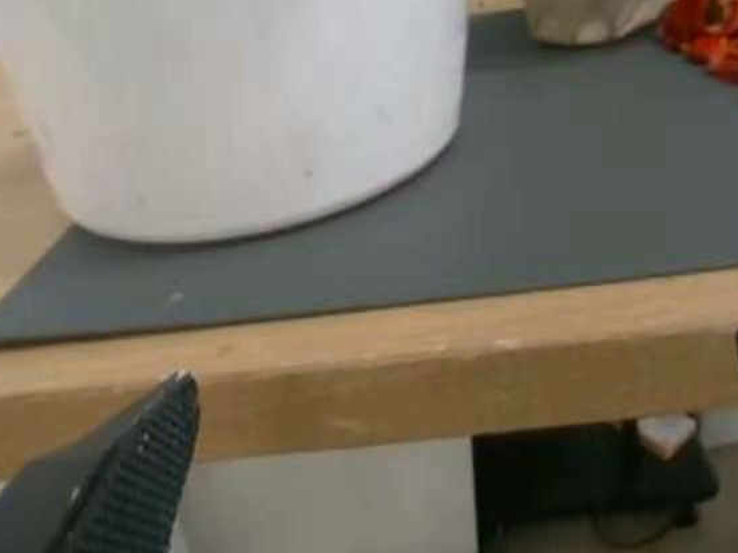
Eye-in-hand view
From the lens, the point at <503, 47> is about 45.1 centimeters away.
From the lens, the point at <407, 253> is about 23.4 centimeters away.
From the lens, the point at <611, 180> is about 25.6 centimeters away.
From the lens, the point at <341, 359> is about 19.1 centimeters away.
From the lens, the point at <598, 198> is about 24.6 centimeters away.
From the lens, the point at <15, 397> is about 20.2 centimeters away.
